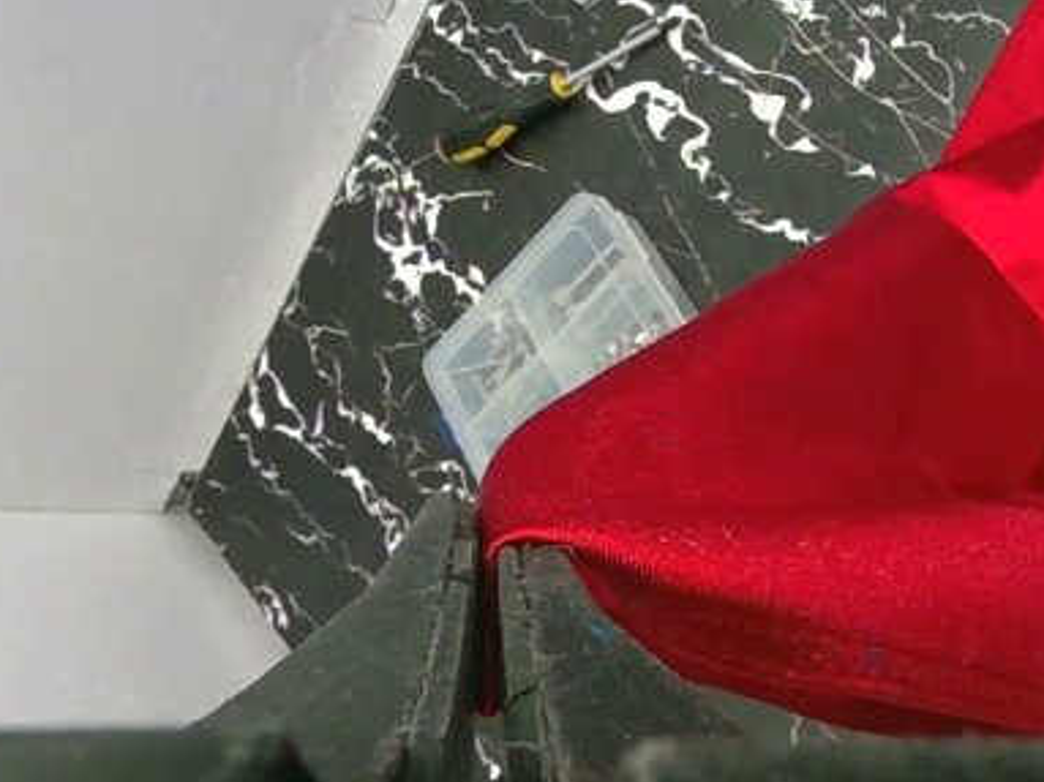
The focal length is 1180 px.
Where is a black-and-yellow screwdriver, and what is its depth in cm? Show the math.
Location: (505, 121)
Opposite edges: (444, 156), (665, 16)
Apparent size = sqrt((665 - 444)^2 + (156 - 16)^2) = 262 px
Real size: about 14.4 cm
Distance = focal length * real size / apparent size = 1180 * 14.4 / 262 = 64.9 cm
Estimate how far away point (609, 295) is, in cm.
55.0
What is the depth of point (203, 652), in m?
0.725
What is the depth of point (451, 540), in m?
0.125
